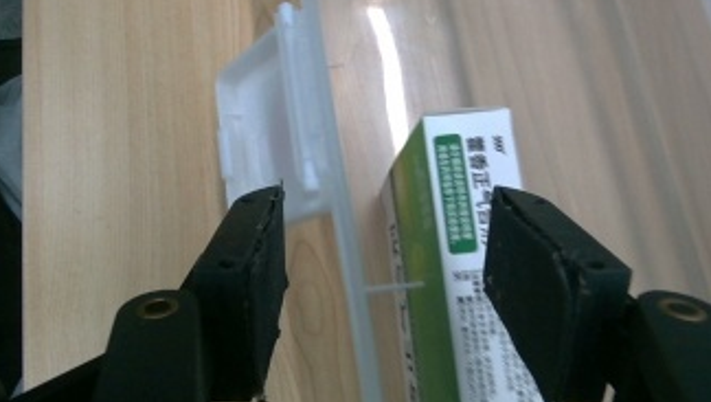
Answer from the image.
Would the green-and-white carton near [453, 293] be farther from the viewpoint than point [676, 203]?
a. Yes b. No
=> b
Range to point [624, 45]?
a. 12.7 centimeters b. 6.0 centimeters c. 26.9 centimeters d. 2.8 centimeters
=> c
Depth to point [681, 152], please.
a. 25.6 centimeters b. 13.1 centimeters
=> a
